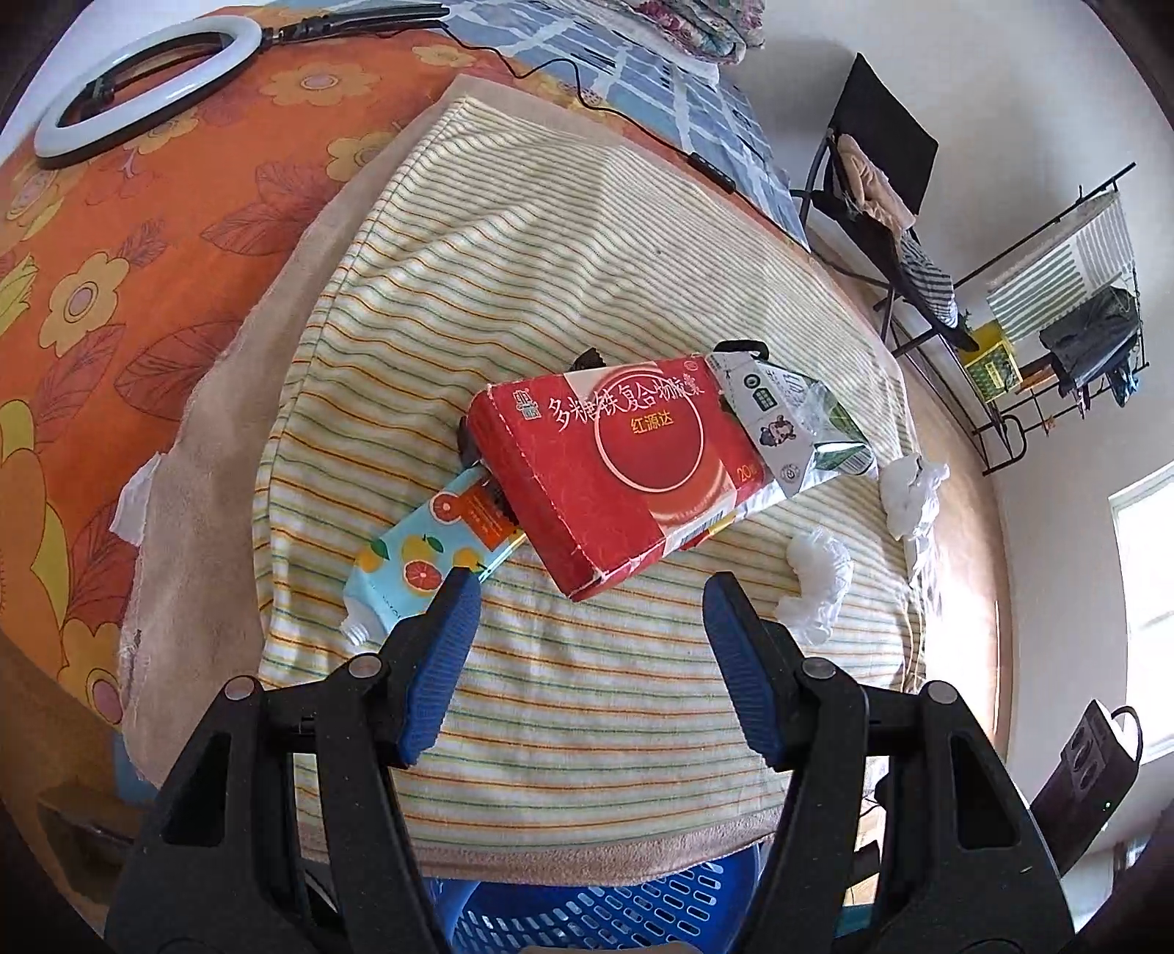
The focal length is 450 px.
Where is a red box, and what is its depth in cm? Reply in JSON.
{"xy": [613, 465], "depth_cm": 16.1}
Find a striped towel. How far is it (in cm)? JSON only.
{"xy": [519, 246], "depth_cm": 22.9}
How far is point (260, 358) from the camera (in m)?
0.14
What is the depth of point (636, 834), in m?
0.15
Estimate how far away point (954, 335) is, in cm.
93.5
